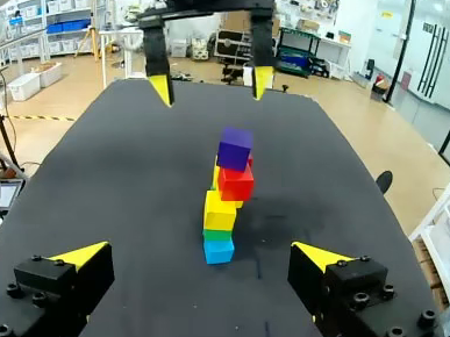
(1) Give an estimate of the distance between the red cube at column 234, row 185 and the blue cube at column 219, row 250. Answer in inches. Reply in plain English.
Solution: Roughly 3 inches in a straight line.
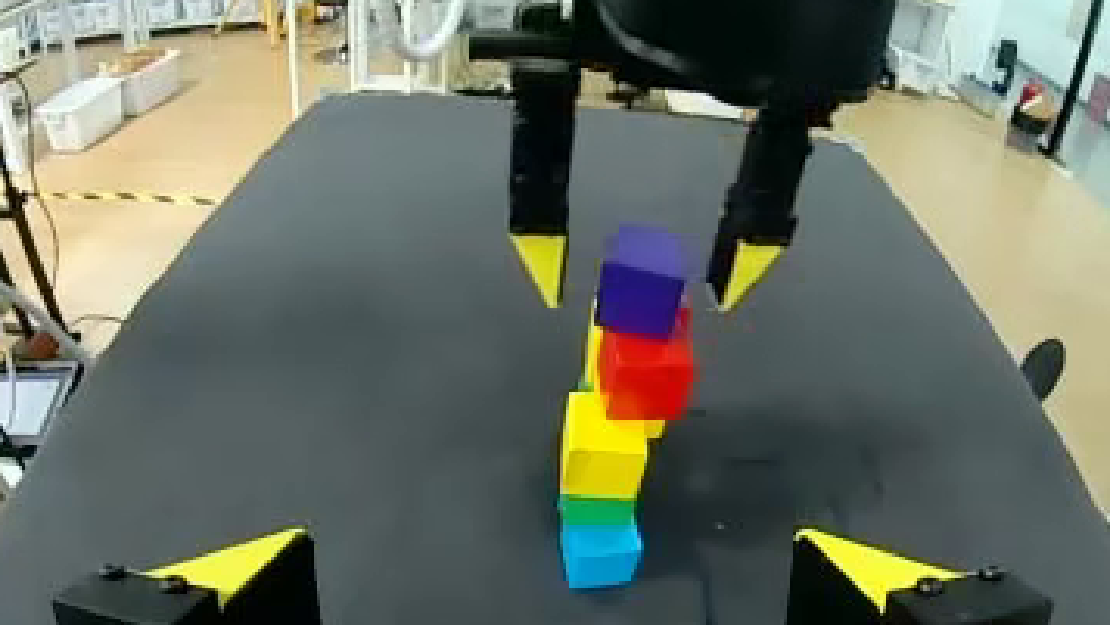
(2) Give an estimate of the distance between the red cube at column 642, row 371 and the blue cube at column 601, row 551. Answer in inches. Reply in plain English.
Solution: Roughly 3 inches in a straight line.
